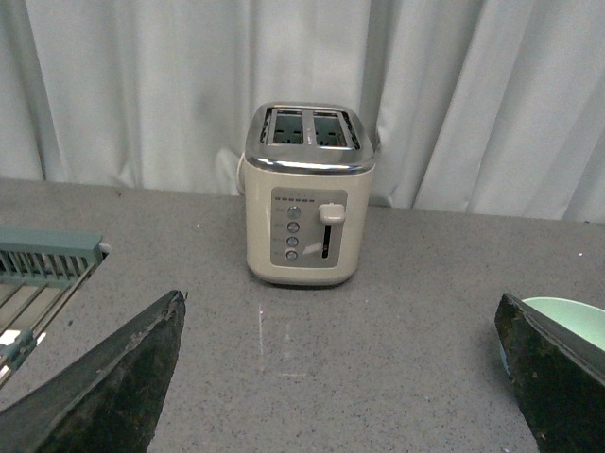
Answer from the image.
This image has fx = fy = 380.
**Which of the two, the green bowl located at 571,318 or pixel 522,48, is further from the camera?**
pixel 522,48

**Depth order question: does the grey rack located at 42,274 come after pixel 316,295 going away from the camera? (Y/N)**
Y

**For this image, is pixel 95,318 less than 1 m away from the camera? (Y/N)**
Y

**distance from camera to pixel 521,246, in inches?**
25 in

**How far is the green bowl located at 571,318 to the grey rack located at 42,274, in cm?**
71 cm

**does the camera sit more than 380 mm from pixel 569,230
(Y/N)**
Y

